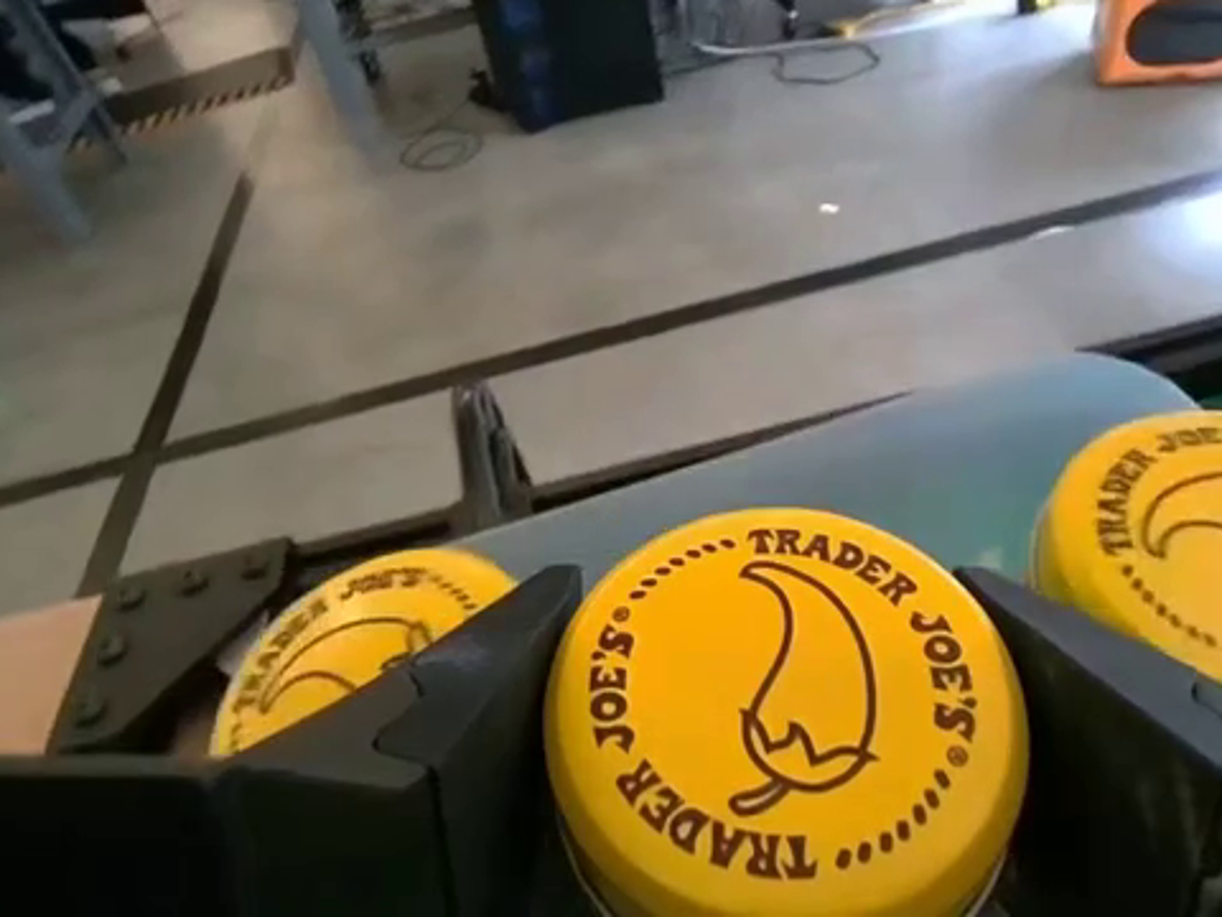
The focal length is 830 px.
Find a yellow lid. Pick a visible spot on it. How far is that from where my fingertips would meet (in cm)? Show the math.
Where the fingertips would meet: at (751, 611), depth ~ 11.0 cm
Yellow lid: at (787, 734), depth ~ 7.5 cm
Ahead = object depth - fingertip depth = 7.5 - 11.0 = -3.5 cm
Right of the fingertips ~ 0.0 cm
Down from the fingertips ~ 0.5 cm
Straight-line distance = sqrt(ahead**2 + right**2 + down**2) = sqrt((-3.5)**2 + 0.0**2 + 0.5**2) = 3.5 cm
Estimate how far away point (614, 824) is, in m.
0.071
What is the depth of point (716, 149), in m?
2.153
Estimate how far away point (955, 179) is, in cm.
188.4
